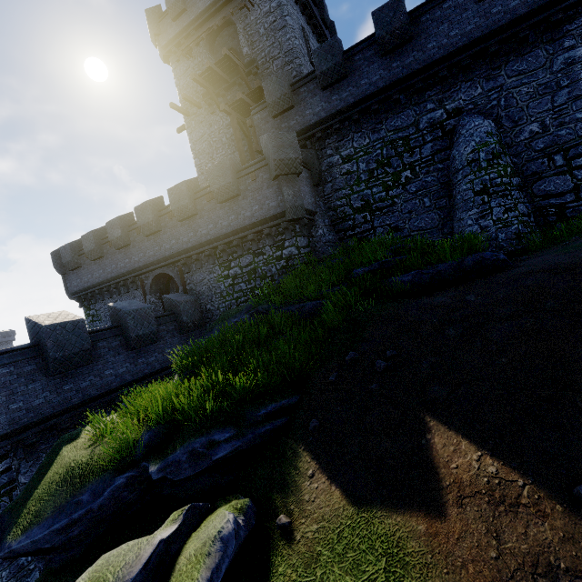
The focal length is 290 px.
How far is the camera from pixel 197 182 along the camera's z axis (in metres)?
16.5

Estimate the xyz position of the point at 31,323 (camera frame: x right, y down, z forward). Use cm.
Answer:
(-932, 116, 1045)

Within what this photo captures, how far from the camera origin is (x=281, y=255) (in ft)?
47.7

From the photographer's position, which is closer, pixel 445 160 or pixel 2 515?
pixel 2 515

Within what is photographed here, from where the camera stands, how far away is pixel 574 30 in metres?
11.0

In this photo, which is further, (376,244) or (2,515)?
(376,244)

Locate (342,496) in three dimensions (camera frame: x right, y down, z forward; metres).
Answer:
(0.82, 3.27, 4.62)

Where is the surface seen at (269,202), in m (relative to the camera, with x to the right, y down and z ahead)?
(-1.03, -4.25, 13.96)

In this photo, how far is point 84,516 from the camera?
222 inches

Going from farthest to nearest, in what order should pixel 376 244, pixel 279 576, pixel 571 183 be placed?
pixel 571 183, pixel 376 244, pixel 279 576

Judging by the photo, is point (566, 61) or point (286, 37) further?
point (286, 37)

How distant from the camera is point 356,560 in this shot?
387 centimetres

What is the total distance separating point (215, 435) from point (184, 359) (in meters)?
3.10

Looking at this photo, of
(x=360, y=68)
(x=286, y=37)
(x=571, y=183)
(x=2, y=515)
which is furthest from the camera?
(x=286, y=37)

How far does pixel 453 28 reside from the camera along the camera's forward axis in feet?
40.2

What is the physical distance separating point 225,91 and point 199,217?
1058 cm

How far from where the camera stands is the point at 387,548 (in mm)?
3836

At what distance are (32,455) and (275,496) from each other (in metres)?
9.86

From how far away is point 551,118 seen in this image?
1158 centimetres

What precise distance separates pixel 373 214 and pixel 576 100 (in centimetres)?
846

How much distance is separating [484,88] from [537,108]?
2.24 metres

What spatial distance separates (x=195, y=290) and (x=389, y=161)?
12.7m

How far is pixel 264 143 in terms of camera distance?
44.5 ft
